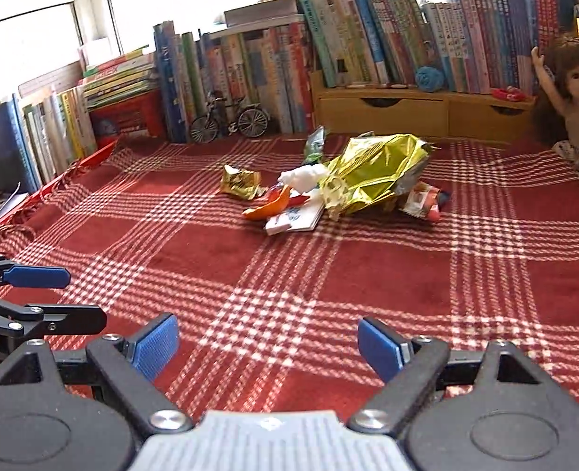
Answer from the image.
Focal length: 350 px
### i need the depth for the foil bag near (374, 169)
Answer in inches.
around 15.6 in

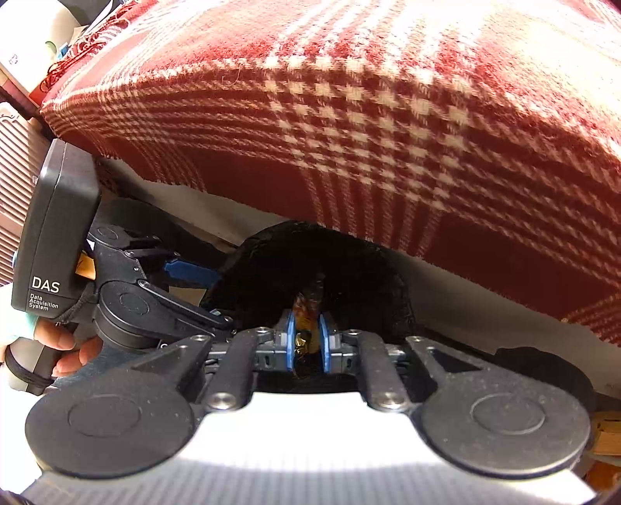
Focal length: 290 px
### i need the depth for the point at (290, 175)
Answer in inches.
around 7.1 in

